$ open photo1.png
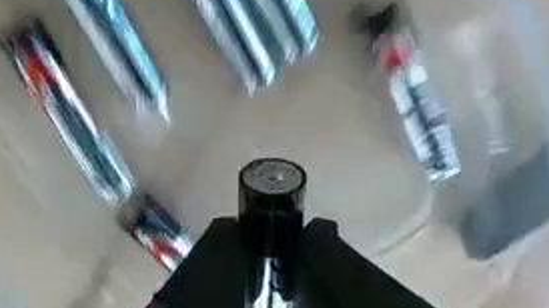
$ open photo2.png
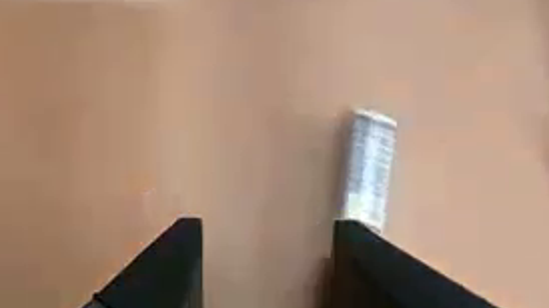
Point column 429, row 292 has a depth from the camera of 7.9 cm.
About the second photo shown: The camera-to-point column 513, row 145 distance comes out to 13.9 cm.
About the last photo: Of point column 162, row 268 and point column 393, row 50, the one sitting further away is point column 393, row 50.
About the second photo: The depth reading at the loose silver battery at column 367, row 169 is 13.2 cm.
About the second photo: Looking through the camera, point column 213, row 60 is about 13.8 cm away.
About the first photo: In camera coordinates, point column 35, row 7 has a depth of 12.8 cm.
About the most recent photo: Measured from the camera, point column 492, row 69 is 14.7 cm away.
